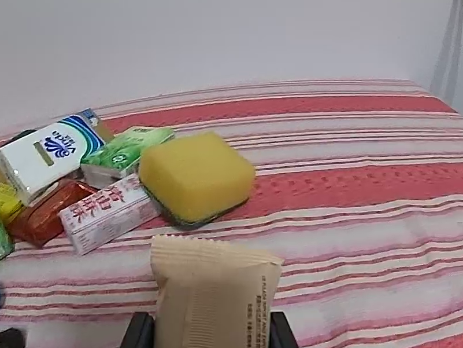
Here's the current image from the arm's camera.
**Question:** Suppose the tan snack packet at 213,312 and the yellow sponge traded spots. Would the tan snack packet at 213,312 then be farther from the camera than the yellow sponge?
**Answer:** Yes.

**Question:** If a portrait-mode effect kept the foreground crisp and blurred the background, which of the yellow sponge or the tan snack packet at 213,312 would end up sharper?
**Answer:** The tan snack packet.

